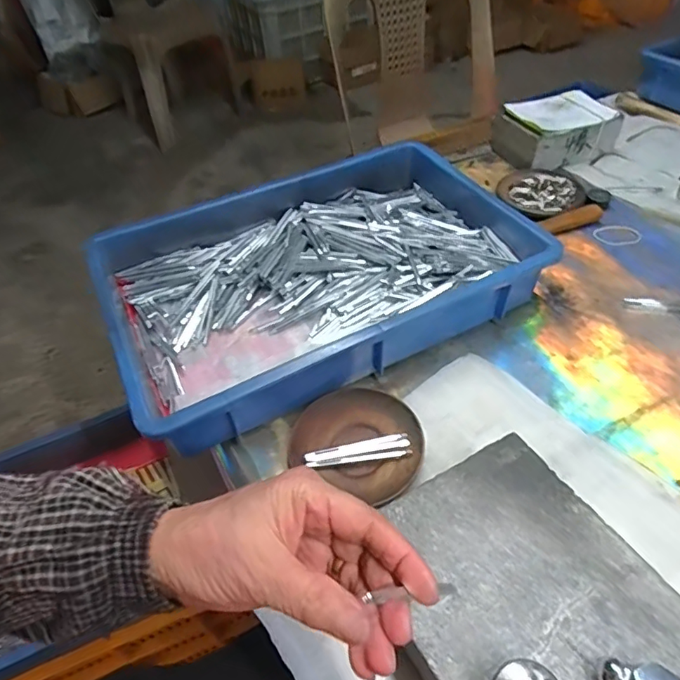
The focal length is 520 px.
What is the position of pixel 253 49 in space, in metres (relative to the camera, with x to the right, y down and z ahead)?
(-0.305, -1.030, 1.851)

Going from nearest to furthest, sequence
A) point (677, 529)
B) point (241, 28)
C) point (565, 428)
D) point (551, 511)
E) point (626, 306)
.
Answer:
point (551, 511), point (677, 529), point (565, 428), point (626, 306), point (241, 28)

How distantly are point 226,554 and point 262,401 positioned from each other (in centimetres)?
21.3

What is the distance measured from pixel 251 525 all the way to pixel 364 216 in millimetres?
449

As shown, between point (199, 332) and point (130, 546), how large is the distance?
32.9cm

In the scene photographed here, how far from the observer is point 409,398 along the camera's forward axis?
1.634 feet

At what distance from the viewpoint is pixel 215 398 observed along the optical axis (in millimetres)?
416

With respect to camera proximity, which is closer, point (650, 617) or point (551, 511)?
point (650, 617)

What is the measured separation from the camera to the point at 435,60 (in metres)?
2.178

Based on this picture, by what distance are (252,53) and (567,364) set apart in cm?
180.7

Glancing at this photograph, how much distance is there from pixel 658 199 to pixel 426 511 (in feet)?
1.899

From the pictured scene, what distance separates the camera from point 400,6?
0.983 meters

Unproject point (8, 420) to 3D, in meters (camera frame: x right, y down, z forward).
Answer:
(-0.765, 0.186, 1.206)

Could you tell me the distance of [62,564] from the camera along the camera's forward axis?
248 mm

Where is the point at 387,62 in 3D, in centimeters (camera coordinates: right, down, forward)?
(9.4, -55.1, 103.5)

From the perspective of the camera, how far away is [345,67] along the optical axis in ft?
6.431

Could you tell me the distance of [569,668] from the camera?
29.5 centimetres

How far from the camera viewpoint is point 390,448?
1.475 feet

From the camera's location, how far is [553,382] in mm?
501

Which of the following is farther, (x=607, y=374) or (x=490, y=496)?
(x=607, y=374)

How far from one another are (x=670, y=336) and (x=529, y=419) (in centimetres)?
19.3

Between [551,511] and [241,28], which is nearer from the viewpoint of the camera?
[551,511]

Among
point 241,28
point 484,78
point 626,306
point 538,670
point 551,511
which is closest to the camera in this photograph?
point 538,670
